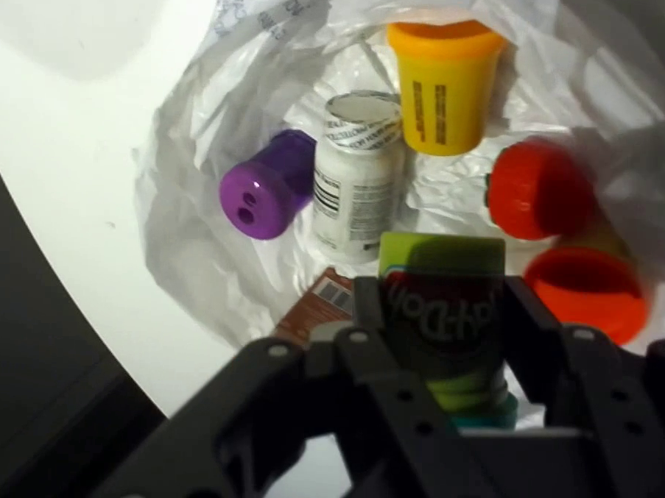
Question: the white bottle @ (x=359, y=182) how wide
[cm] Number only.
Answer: 4.5

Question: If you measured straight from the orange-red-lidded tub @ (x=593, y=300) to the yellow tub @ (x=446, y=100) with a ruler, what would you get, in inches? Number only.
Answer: 4.1

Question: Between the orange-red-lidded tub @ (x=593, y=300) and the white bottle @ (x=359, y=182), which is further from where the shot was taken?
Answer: white bottle

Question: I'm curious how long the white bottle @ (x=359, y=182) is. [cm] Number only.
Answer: 9.1

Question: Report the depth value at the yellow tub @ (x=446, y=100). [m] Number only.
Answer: 0.224

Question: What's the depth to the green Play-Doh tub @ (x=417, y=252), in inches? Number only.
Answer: 6.3

